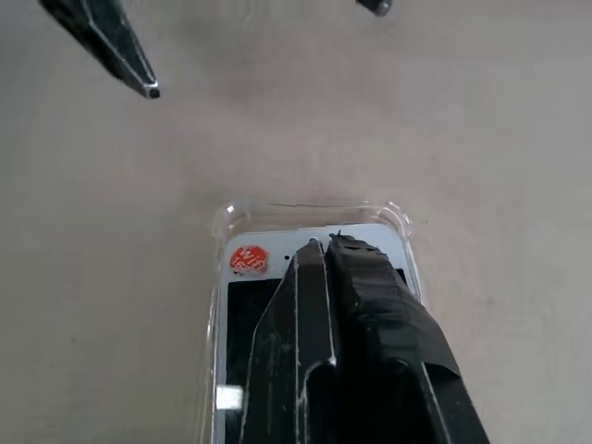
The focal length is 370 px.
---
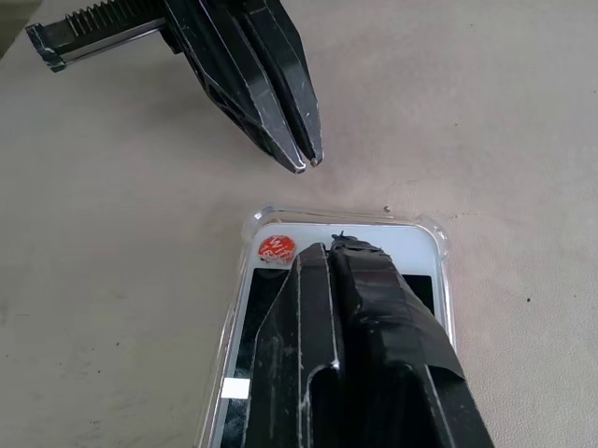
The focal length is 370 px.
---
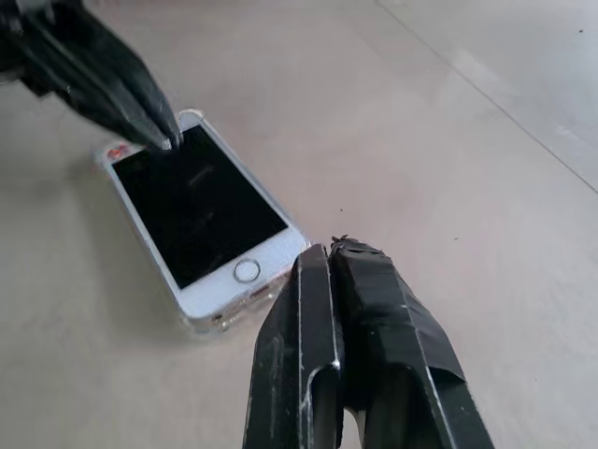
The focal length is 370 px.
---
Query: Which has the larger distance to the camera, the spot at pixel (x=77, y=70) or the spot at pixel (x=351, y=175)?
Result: the spot at pixel (x=351, y=175)
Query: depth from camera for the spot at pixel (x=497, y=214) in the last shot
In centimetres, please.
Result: 17.1 centimeters
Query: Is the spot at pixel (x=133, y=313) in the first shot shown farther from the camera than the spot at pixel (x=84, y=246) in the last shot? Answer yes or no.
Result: no
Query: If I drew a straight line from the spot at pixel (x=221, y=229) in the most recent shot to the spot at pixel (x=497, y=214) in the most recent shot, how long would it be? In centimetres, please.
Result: 12.7 centimeters
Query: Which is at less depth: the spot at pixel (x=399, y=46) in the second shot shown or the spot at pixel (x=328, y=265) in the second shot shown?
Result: the spot at pixel (x=328, y=265) in the second shot shown
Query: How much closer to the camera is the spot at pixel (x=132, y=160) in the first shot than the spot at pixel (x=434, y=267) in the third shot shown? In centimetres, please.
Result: 3.6 centimeters
